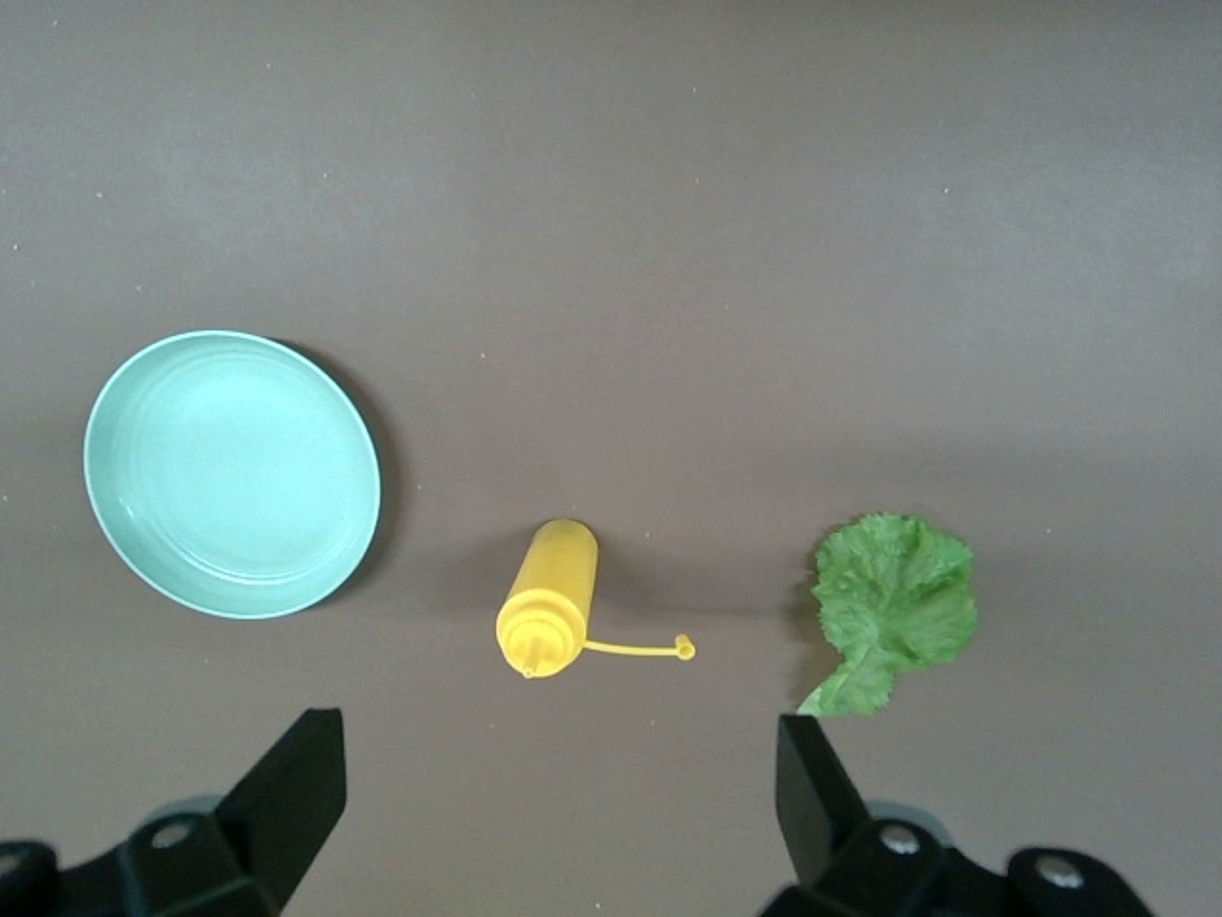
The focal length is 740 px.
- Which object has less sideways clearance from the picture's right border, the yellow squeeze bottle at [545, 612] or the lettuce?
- The lettuce.
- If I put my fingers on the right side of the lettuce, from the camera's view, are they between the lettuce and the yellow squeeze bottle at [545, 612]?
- No.
